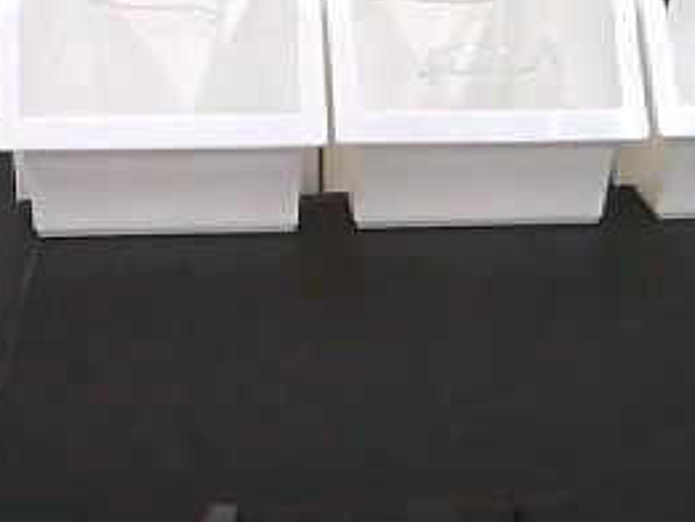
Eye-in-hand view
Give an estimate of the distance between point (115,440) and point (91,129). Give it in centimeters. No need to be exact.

About 19 cm apart.

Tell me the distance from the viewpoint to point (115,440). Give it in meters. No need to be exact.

Maybe 0.48 m.

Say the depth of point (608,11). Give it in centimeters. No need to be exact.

I'd say 66 cm.

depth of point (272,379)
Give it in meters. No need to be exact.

Estimated at 0.52 m.

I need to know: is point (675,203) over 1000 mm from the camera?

no

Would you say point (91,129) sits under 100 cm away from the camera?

yes

